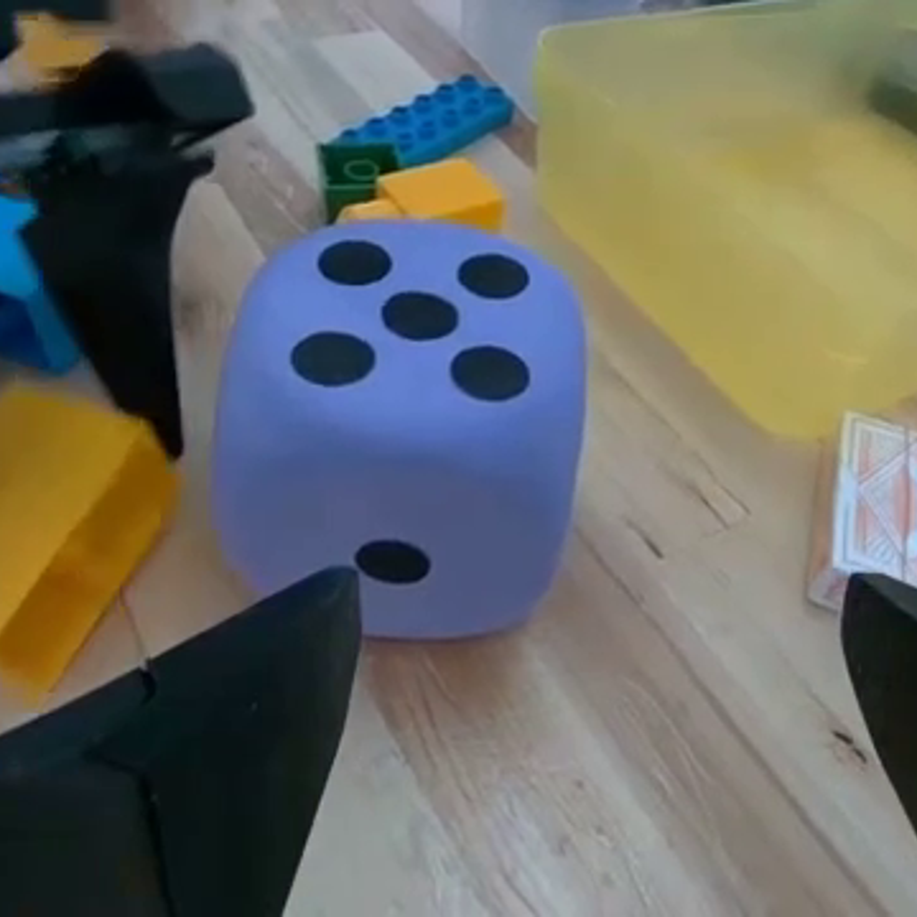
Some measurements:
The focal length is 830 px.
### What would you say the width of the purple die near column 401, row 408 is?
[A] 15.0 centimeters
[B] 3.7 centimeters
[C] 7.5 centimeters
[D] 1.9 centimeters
[C]

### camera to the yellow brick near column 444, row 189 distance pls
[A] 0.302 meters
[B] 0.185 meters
[A]

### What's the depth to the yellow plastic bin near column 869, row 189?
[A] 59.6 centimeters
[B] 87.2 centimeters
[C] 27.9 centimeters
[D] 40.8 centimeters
[D]

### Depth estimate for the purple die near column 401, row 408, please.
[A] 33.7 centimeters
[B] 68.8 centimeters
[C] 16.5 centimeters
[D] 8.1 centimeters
[C]

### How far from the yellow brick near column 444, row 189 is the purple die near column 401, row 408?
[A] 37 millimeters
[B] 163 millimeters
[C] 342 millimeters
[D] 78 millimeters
[B]

